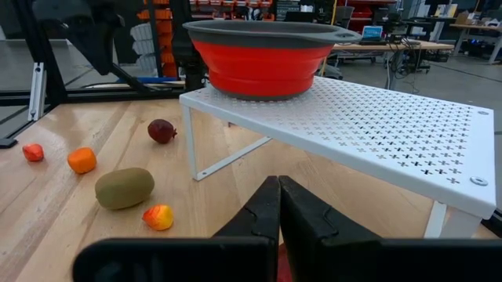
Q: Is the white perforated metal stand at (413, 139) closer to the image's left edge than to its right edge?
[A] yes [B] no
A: B
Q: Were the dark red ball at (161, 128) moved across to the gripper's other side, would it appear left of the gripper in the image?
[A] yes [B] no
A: B
